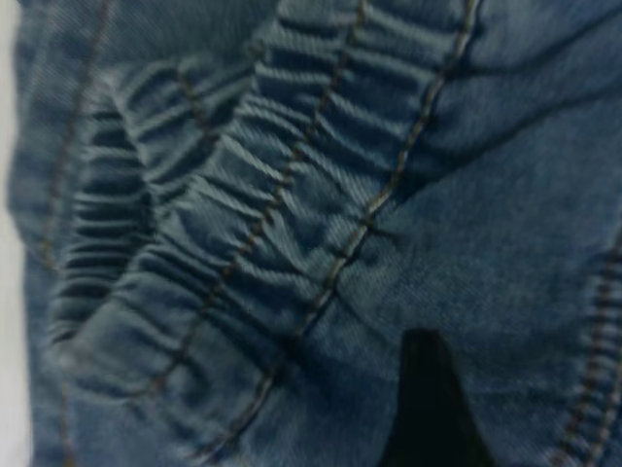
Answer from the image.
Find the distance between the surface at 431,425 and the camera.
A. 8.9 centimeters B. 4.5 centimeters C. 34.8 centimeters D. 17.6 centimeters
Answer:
A
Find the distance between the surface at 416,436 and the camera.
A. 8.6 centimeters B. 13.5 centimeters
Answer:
A
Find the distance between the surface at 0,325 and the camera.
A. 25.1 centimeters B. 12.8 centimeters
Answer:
A
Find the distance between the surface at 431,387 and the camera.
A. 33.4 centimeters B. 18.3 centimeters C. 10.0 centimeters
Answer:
C
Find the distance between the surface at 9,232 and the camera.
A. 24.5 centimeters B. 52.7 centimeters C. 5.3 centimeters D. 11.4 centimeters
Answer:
A
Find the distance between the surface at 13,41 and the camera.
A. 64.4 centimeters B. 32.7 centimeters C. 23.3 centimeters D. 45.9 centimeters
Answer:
C
